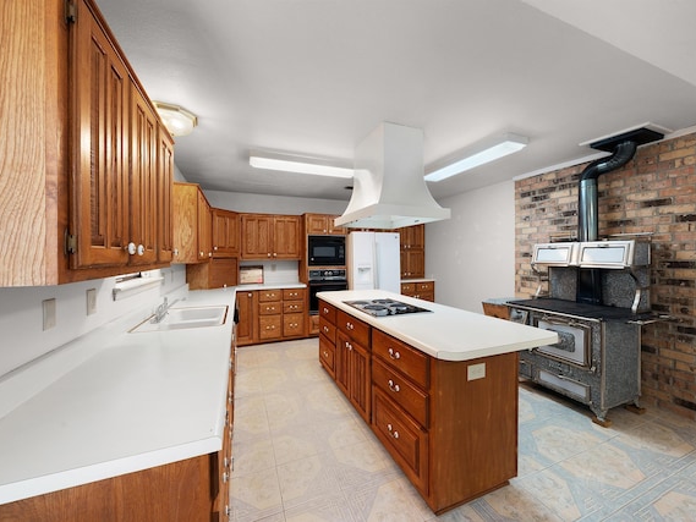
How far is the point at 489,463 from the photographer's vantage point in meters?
1.62

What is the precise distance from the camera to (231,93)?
190cm

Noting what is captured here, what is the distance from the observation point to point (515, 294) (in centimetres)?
398

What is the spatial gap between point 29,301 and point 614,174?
4.54 metres

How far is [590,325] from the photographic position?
2354mm

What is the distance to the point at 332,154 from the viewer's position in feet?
9.76

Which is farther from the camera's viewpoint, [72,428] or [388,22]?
[388,22]

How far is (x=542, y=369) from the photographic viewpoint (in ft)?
9.03

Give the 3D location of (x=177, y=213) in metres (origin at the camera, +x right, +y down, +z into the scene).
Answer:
(-1.68, -0.47, 2.74)

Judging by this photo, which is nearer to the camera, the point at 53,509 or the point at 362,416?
the point at 53,509

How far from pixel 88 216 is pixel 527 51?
2.14 meters

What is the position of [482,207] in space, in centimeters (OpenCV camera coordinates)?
(216, -86, 449)

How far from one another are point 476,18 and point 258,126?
1721mm

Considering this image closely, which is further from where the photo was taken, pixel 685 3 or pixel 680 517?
pixel 680 517

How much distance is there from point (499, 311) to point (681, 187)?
1.87 meters

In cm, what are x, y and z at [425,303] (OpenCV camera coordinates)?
(75, 42, 273)

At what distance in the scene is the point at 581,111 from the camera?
218cm

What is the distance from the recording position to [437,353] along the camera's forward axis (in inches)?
55.5

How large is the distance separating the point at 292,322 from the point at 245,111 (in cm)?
323

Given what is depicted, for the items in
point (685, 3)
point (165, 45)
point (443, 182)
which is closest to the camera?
point (685, 3)

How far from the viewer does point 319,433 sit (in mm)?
2205

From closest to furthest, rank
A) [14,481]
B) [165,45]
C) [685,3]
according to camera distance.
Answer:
[14,481]
[685,3]
[165,45]

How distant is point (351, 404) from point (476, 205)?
12.0ft
